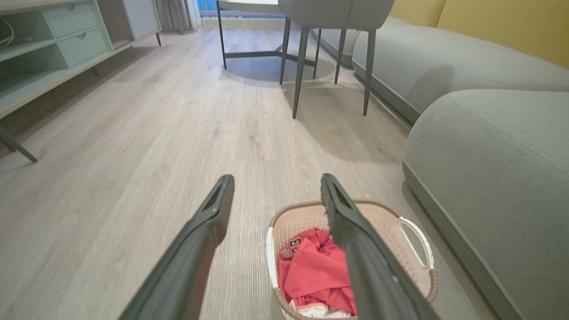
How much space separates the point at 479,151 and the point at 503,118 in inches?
3.48

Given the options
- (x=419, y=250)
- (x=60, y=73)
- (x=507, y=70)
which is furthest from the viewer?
(x=60, y=73)

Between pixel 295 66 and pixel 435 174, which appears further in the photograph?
pixel 295 66

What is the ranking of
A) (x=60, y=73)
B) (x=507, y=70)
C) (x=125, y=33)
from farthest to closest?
1. (x=125, y=33)
2. (x=60, y=73)
3. (x=507, y=70)

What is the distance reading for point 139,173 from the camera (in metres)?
0.79

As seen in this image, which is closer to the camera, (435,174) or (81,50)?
(435,174)

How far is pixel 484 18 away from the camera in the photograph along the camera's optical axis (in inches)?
51.47

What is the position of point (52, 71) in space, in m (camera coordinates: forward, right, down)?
(1.104, -1.237, -0.436)

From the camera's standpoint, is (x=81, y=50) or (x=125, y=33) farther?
(x=125, y=33)

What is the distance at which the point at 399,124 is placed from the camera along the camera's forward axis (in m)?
1.11

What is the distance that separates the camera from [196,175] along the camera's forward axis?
78.6cm

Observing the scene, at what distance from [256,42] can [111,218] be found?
7.907 ft

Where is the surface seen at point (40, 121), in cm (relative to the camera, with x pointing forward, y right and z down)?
(106.7, -126.2, -16.2)

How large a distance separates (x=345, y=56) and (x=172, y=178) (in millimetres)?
1646

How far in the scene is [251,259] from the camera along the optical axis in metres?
0.55

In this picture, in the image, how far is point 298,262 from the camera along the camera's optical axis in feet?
1.55

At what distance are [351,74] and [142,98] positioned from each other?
4.821 ft

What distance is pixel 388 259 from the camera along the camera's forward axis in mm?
60

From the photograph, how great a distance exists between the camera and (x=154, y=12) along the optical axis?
2070mm

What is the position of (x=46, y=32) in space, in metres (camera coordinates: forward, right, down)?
(1.010, -1.179, -0.599)

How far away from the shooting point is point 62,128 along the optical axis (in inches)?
40.16

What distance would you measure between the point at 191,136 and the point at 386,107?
3.511ft

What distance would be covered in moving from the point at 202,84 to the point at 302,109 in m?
0.72
